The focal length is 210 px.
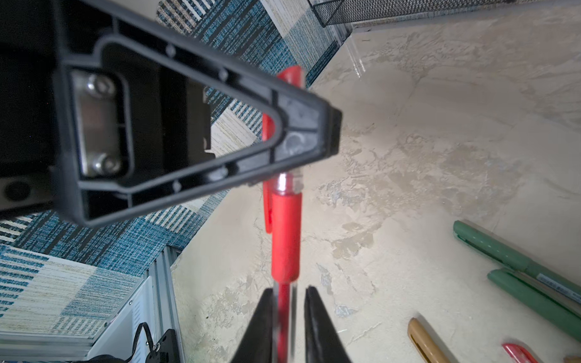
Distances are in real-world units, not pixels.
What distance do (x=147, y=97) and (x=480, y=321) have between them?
0.279 meters

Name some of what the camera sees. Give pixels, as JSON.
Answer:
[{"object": "cap", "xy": [290, 78]}]

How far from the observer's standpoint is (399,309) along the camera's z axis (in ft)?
0.734

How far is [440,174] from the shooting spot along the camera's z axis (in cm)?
26.2

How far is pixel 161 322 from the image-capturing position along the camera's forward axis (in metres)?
0.434

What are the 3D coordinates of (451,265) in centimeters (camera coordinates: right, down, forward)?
(16.1, 7.8, 21.6)

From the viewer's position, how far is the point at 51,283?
467mm

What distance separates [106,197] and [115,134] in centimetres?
1.9

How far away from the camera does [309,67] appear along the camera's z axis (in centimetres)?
59.6

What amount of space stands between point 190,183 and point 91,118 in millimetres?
32

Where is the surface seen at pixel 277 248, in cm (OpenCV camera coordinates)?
(-0.5, 2.5, 8.8)

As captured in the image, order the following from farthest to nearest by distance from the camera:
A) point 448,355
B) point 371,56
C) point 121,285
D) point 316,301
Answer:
point 121,285, point 371,56, point 448,355, point 316,301

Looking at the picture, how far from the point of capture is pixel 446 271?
217 mm

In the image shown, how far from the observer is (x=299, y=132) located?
0.199ft

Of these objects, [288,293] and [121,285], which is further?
[121,285]

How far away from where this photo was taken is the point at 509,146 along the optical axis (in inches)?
9.26

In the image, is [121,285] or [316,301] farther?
[121,285]
